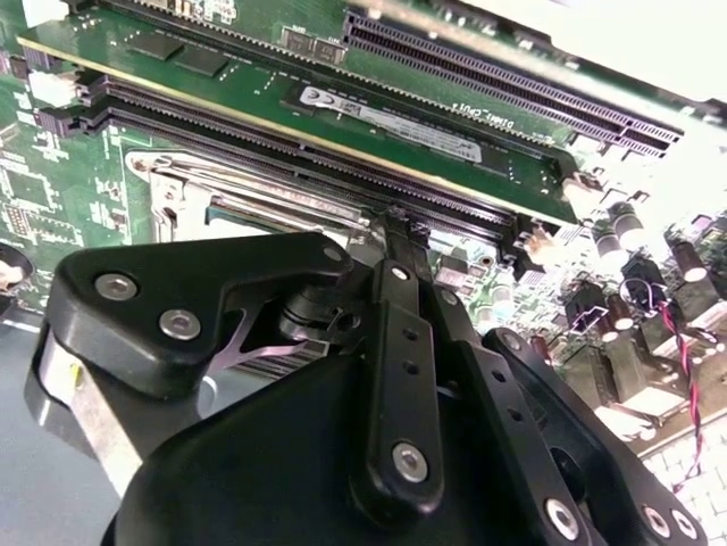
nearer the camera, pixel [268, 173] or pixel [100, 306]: Pixel [100, 306]
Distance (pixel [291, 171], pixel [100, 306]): 8.7 centimeters
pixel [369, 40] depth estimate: 10.7 centimeters
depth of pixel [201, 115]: 13.4 centimeters
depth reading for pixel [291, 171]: 14.4 centimeters
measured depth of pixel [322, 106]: 11.0 centimeters
